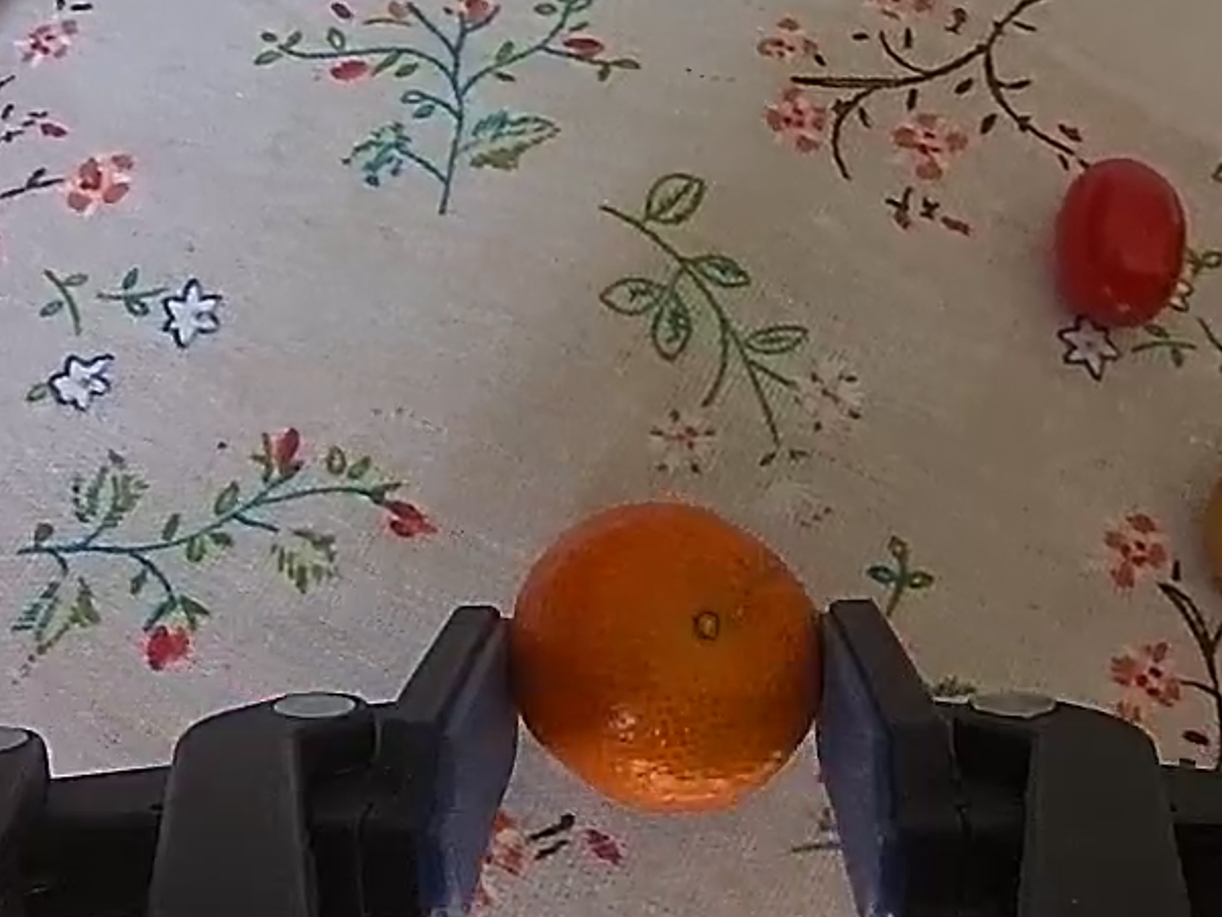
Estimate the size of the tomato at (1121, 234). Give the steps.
Physical span: about 2.5 cm
Edge pixels: (1121, 159), (1121, 326)
Span in the image = 326 - 159 = 167 px
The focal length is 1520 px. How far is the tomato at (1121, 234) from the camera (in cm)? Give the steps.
Depth = focal length * physical span / span in the image = 1520 * 2.5 / 167 = 22.8 cm
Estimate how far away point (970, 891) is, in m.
0.101
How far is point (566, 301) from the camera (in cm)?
21.5
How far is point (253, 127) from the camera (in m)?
0.228
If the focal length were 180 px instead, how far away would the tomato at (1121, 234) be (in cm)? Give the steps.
Depth = focal length * physical span / span in the image = 180 * 2.5 / 167 = 2.7 cm
